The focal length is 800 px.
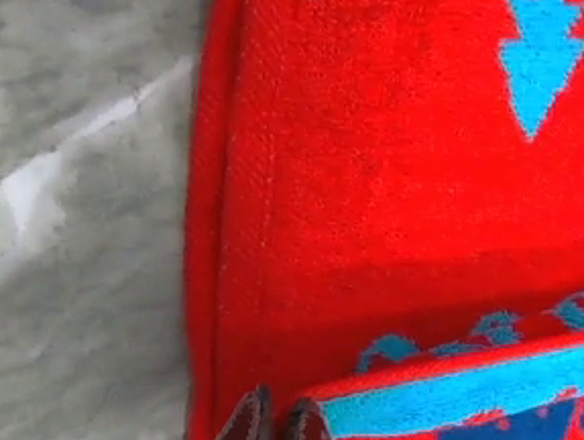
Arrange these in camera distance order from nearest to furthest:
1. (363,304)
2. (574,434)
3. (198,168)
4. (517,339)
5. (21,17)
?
(21,17) → (198,168) → (363,304) → (517,339) → (574,434)

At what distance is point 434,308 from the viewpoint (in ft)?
0.63

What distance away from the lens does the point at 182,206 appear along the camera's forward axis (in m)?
0.16

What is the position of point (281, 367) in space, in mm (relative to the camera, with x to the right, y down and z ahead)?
(-2, 33, 177)

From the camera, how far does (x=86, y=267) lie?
0.506 ft

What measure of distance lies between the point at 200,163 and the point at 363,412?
0.06 m

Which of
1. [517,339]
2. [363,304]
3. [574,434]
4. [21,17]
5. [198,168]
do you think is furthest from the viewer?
[574,434]

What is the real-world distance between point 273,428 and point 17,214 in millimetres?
60

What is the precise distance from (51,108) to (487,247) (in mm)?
107

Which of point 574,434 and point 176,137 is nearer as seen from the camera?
point 176,137

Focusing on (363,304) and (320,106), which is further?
(363,304)

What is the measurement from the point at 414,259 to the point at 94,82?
8.2 centimetres

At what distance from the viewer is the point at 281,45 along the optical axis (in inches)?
6.01

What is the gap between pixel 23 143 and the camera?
0.14m

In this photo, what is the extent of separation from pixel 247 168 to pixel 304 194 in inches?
0.57

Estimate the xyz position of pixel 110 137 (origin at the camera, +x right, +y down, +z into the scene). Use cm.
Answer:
(-3.3, -1.5, 14.9)

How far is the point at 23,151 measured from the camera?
0.467ft

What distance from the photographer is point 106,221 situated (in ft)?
0.50

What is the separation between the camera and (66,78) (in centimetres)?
14.2

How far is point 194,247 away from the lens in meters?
0.16

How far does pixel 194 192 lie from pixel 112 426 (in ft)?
0.18

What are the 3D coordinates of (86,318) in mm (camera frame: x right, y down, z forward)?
(-41, 20, 157)

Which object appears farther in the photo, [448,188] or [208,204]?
[448,188]
